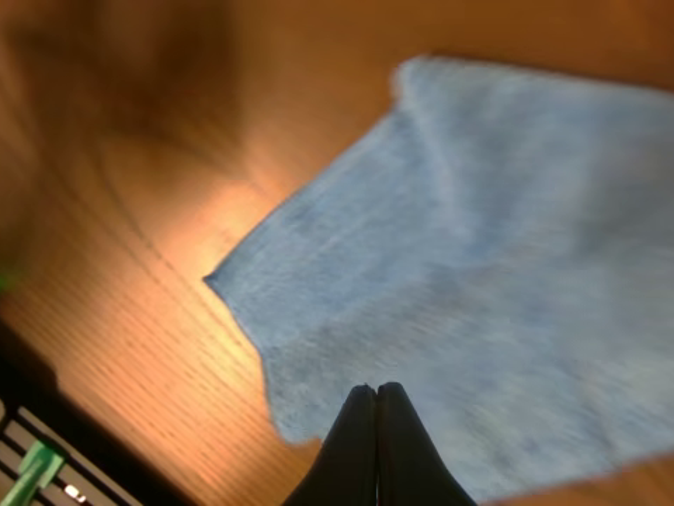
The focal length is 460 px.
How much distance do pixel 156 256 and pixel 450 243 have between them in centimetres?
18.0

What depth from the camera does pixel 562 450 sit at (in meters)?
0.258

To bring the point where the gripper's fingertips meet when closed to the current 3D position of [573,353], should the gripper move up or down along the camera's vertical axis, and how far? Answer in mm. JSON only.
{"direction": "down", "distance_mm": 22}

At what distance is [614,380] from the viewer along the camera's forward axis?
0.804 ft

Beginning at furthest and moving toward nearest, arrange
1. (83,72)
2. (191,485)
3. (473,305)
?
(191,485), (83,72), (473,305)

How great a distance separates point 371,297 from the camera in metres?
0.267

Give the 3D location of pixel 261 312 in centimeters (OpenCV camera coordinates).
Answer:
(-4.5, 3.7, 28.4)

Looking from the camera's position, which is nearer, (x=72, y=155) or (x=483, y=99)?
(x=483, y=99)

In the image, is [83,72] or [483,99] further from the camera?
[83,72]

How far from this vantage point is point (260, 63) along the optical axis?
257 millimetres

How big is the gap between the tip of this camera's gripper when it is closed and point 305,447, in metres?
0.221

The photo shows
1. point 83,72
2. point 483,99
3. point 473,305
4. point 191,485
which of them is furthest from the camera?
point 191,485

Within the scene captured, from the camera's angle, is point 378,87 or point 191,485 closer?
point 378,87

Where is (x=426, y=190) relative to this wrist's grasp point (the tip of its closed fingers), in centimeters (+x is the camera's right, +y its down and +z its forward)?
(4.3, -6.9, 15.5)

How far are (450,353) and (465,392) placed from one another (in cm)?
2.6

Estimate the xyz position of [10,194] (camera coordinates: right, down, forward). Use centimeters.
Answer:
(-21.0, -3.8, 30.8)

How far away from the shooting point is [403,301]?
0.864 ft

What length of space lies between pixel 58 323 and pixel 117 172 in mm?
114

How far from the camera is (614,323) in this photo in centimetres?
24.0

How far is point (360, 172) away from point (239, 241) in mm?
84

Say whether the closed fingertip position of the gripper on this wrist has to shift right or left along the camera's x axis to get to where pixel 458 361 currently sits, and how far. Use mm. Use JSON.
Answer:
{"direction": "right", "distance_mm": 65}

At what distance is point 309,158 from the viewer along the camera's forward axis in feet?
0.856

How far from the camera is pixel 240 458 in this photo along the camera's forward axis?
30.7 centimetres

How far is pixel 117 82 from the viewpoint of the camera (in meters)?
0.278

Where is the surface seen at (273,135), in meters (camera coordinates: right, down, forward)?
(-0.036, -0.067, 0.263)

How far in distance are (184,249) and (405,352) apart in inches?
5.84

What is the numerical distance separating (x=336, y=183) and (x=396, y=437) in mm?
200
